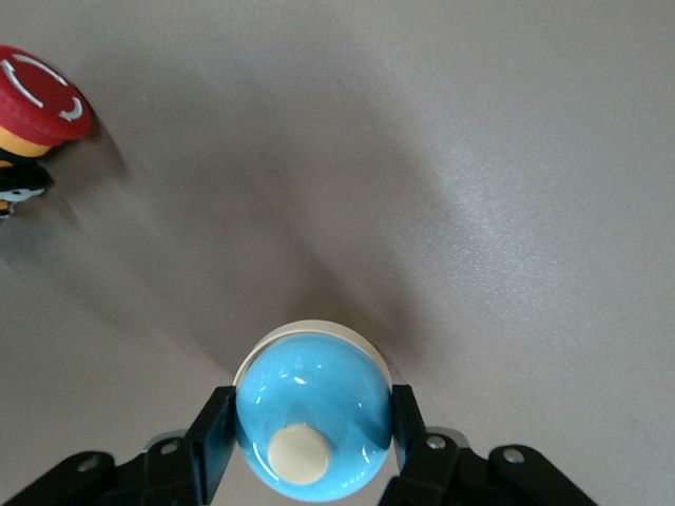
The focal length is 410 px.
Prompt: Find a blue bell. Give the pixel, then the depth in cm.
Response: 313,423, 12.7cm

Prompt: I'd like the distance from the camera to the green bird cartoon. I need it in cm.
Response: not in view

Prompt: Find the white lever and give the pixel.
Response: no white lever in this image

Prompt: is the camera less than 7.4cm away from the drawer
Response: can't see any drawer

